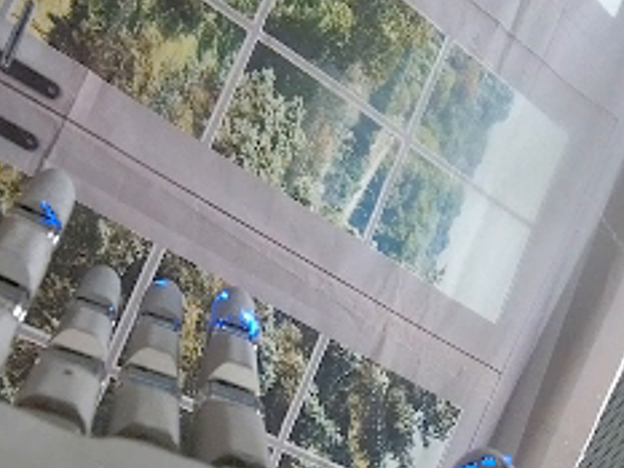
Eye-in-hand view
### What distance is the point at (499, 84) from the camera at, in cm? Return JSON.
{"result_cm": 73.4}

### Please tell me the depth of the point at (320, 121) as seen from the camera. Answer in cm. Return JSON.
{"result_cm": 62.7}

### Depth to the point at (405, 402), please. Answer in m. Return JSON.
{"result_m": 0.672}

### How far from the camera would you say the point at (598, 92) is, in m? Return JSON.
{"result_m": 0.806}

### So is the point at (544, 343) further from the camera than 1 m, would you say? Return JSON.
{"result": false}

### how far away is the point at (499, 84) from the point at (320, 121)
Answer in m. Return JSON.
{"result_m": 0.234}

